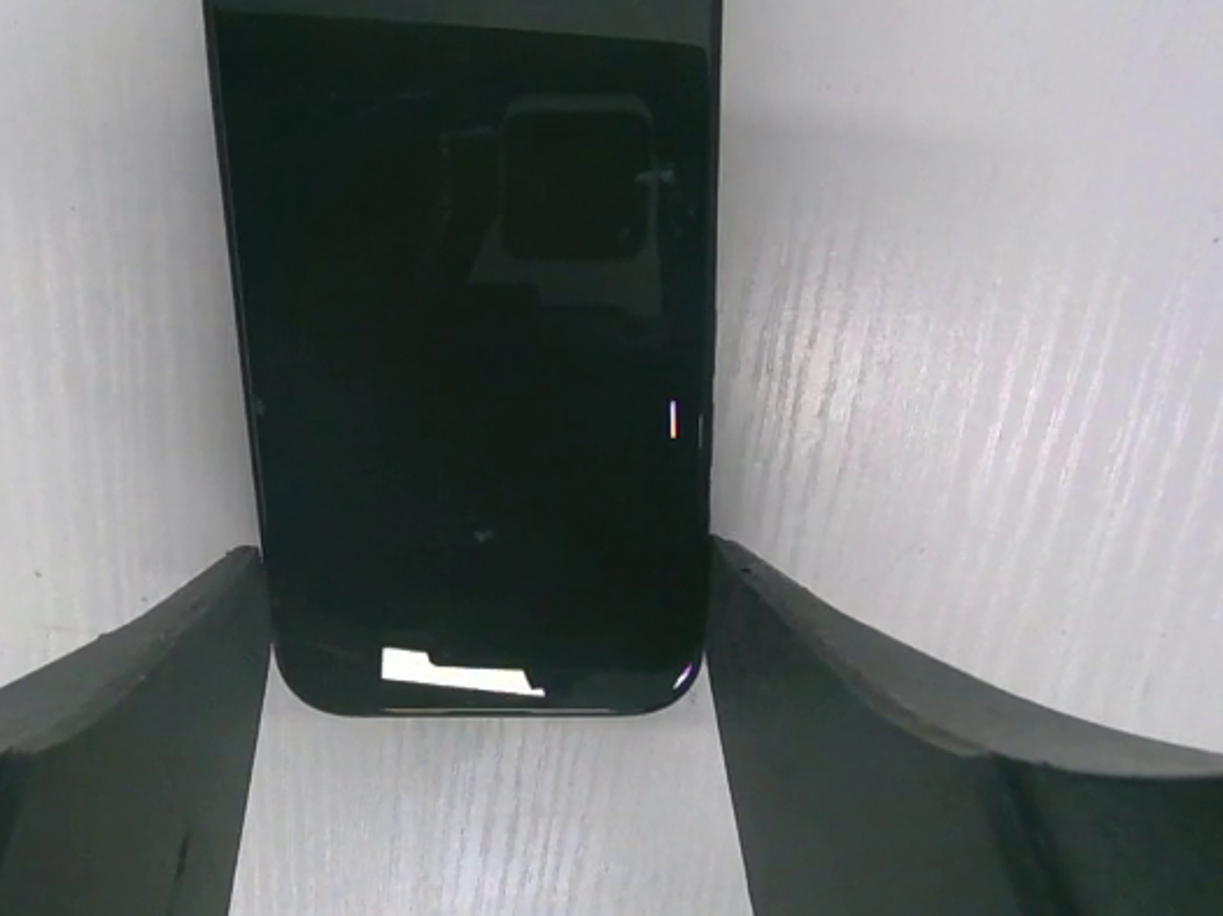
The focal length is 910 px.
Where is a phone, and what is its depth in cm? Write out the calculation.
Pixel: (476, 241)
Opposite edges: (459, 13), (465, 712)
Apparent span = √((465 − 459)² + (712 − 13)²) = 699 px
Physical span ≈ 11.0 cm
Distance = focal length × physical span ÷ apparent span = 910 × 11.0 ÷ 699 = 14.3 cm
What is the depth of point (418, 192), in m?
0.131
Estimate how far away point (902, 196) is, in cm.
13.6
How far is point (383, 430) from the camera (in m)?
0.141
